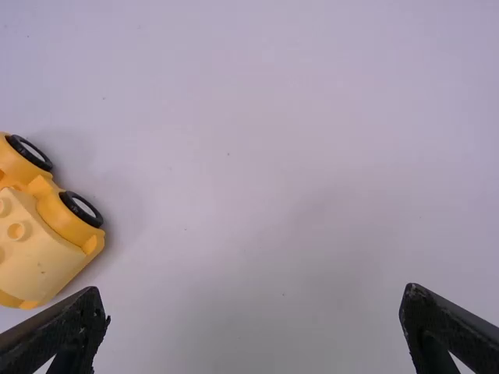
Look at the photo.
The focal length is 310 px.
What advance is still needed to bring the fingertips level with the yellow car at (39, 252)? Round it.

4 centimeters

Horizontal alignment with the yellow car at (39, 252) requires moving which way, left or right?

left

